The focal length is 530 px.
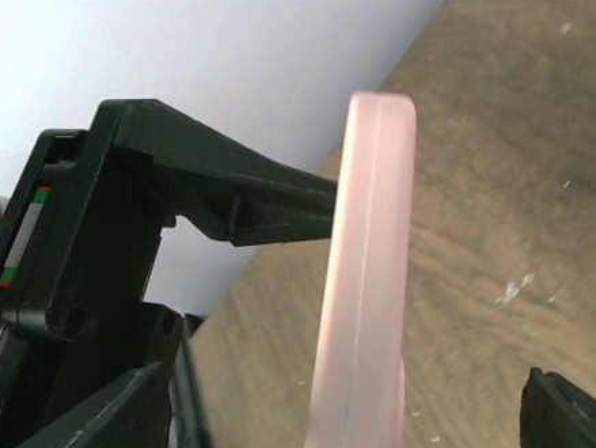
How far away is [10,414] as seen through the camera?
0.463 ft

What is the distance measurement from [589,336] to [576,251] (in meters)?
0.060

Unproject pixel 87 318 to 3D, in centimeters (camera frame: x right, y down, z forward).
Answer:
(-5.6, 2.5, 14.7)

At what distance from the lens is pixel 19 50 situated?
58.3 centimetres

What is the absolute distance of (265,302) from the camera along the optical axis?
2.057ft

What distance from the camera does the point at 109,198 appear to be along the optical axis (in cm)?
15.4

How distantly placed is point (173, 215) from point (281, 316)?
41.1 cm

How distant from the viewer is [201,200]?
0.558 feet

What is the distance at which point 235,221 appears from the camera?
18.8 cm

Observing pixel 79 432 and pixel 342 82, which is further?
pixel 342 82

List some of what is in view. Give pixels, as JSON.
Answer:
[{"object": "pink phone case", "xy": [365, 296]}]

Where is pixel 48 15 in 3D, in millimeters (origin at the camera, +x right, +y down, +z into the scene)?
(-263, -220, 576)

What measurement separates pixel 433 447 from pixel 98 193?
0.308m

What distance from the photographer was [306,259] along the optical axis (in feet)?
1.969

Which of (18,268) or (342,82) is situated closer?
(18,268)

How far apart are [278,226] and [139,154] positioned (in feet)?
0.163

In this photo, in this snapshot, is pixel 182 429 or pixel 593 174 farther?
pixel 182 429

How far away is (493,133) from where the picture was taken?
1.497 feet
